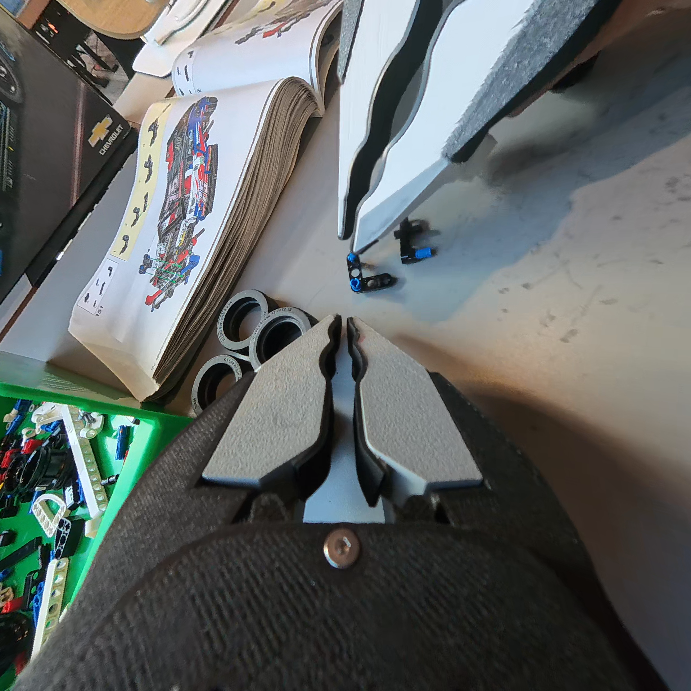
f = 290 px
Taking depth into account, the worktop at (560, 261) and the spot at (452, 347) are 6.1 cm apart.
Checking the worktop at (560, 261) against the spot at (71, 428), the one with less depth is the worktop at (560, 261).
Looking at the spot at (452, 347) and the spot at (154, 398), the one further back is the spot at (154, 398).
